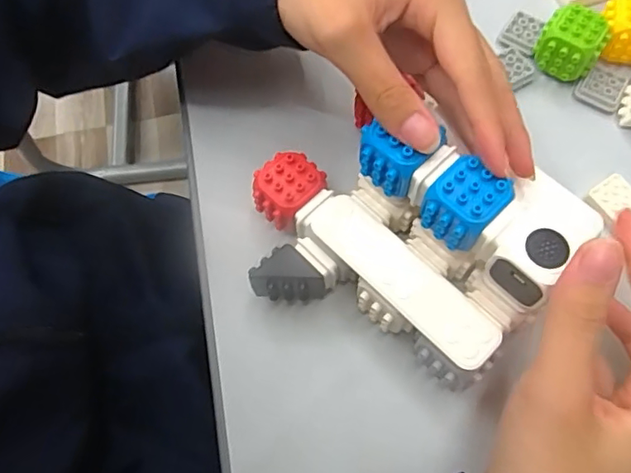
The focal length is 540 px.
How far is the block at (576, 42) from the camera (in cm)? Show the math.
Endpoints: (588, 7), (551, 77)
Physical size ~ 4.9 cm
Size in pixels = sqrt((588 - 551)**2 + (77 - 7)**2) = 79 px
Distance from the camera = focal length * physical size / size in pixels = 540 * 4.9 / 79 = 33.5 cm
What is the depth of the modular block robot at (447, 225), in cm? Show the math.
Endpoints: (258, 168), (543, 304)
Physical size ~ 15.3 cm
Size in pixels = sqrt((543 - 258)**2 + (304 - 168)**2) = 316 px
Distance from the camera = focal length * physical size / size in pixels = 540 * 15.3 / 316 = 26.1 cm
